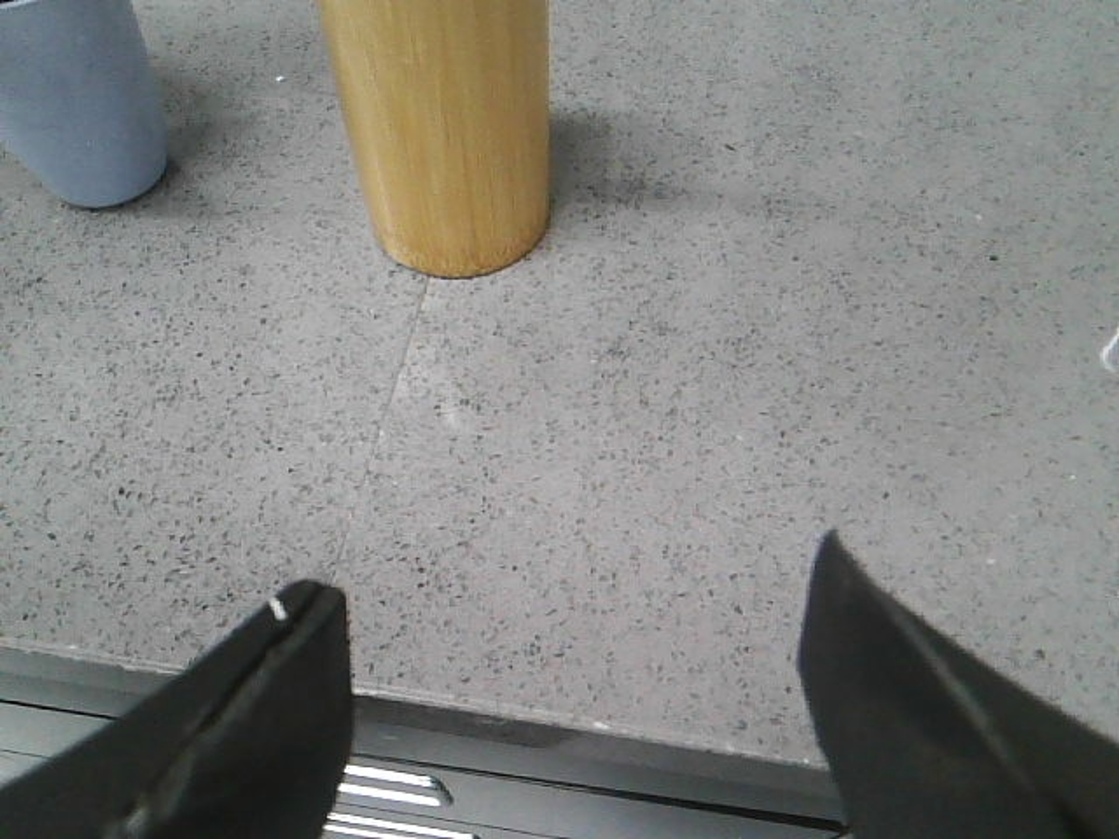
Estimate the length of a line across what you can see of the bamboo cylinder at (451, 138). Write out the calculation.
True span ≈ 7.5 cm
Endpoints: (350, 138), (548, 138)
Span in the image = 548 - 350 = 198 px
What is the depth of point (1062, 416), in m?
0.32
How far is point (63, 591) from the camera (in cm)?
29.2
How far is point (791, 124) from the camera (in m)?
0.42
